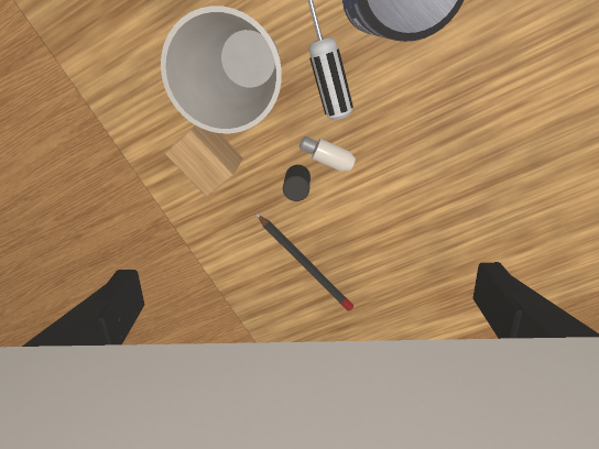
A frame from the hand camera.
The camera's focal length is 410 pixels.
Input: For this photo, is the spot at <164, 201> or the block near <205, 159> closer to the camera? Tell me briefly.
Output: The block near <205, 159> is nearer.
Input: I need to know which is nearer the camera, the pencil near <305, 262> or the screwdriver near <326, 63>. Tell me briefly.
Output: I'd say the screwdriver.
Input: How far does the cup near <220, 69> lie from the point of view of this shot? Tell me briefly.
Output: The cup near <220, 69> sits about 322 millimetres away.
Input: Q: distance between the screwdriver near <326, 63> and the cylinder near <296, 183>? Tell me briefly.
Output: I'd say 97 millimetres.
